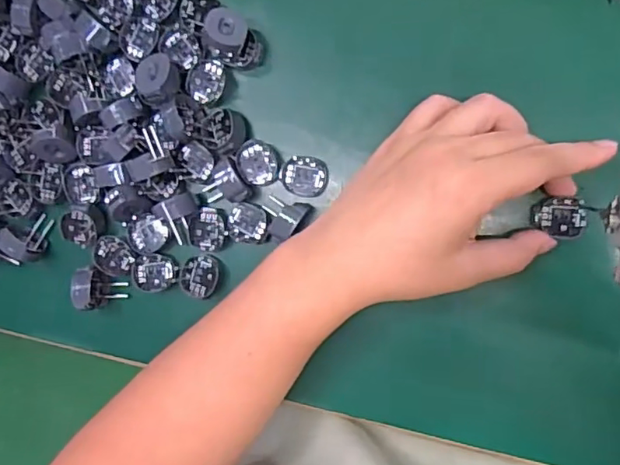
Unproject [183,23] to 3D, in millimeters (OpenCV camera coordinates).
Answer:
(-79, -131, 344)

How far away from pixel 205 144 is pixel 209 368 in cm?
13.9

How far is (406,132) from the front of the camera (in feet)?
1.047

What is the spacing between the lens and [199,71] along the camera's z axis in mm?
352

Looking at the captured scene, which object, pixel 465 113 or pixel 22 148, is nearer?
pixel 465 113

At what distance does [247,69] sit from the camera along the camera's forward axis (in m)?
0.353

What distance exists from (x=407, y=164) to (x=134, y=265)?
0.633 ft

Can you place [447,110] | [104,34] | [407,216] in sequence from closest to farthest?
[407,216], [447,110], [104,34]

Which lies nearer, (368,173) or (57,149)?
(368,173)

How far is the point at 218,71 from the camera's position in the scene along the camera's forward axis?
35.0 cm

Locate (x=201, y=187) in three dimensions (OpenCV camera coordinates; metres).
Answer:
(-0.070, -0.030, 0.359)

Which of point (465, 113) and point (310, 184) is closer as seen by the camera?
point (465, 113)

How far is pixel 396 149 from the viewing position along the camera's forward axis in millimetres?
314

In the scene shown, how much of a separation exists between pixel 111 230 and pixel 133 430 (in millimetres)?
129

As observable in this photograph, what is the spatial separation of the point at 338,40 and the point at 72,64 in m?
0.174

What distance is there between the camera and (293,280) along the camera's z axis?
305mm

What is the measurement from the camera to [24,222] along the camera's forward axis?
38.1 centimetres

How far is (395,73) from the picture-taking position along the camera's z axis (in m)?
0.342

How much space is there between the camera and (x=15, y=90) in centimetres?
36.6

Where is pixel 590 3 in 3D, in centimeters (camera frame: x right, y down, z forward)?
(16.4, -13.4, 31.9)

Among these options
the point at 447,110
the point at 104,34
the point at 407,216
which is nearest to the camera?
the point at 407,216

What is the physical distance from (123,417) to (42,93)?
21.8 centimetres

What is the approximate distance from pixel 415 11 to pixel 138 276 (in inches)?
9.65
